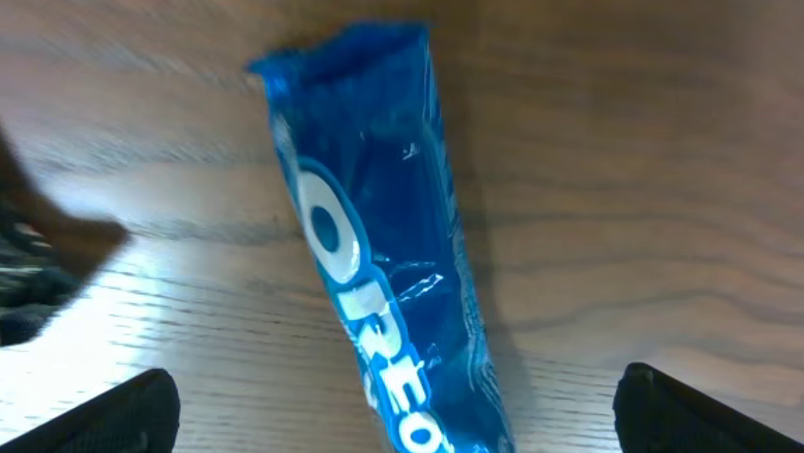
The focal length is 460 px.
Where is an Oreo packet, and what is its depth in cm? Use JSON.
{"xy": [350, 89], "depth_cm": 10.0}
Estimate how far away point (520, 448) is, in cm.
19.2
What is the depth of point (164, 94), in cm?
12.9
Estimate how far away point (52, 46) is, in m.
0.12
